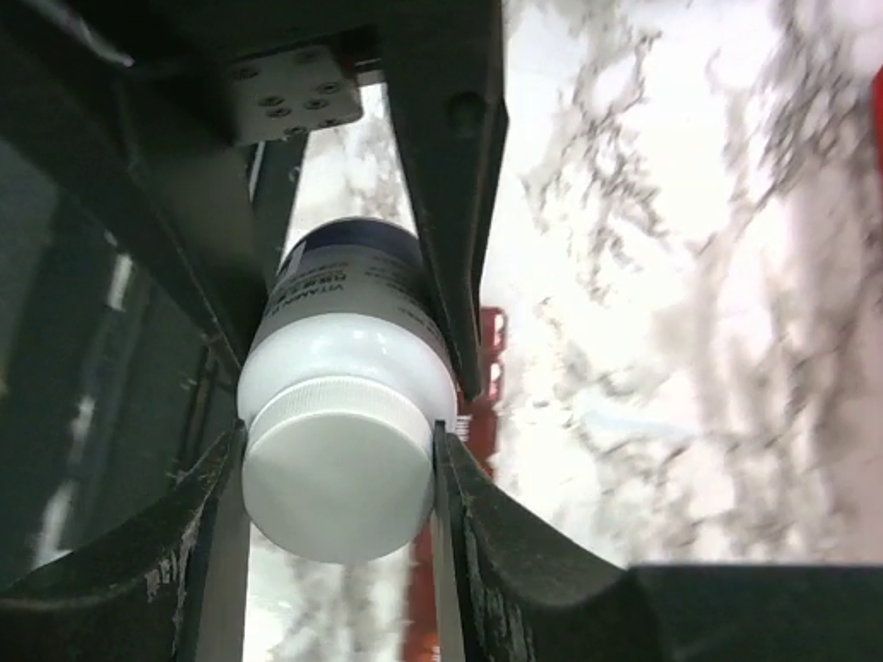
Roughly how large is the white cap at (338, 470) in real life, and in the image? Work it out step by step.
Real size ≈ 3.6 cm
Edges: (243, 470), (432, 470)
Size in pixels = 432 - 243 = 189 px
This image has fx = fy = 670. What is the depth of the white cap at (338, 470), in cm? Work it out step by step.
Distance from the camera = focal length × real size / size in pixels = 670 × 3.6 / 189 = 12.8 cm
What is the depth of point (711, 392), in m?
0.38
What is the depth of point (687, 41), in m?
0.44
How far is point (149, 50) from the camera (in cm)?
13.6
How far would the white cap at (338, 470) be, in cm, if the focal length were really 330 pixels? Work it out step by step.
Distance from the camera = focal length × real size / size in pixels = 330 × 3.6 / 189 = 6.3 cm
